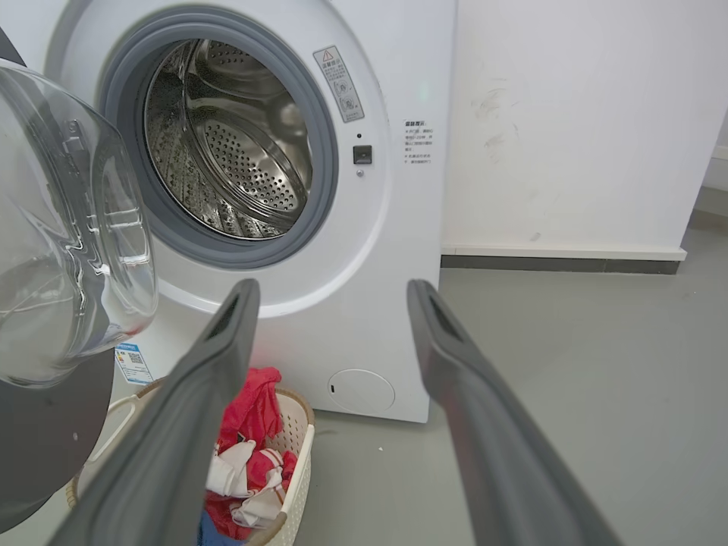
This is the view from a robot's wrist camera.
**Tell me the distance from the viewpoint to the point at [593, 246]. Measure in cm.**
About 107.2 cm.

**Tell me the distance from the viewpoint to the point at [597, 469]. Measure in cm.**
About 61.3 cm.

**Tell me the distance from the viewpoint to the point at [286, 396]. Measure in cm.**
About 56.5 cm.

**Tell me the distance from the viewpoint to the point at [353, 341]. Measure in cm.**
About 58.0 cm.

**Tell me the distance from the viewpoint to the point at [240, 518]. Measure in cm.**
About 50.7 cm.

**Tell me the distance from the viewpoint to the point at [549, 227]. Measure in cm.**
About 106.3 cm.

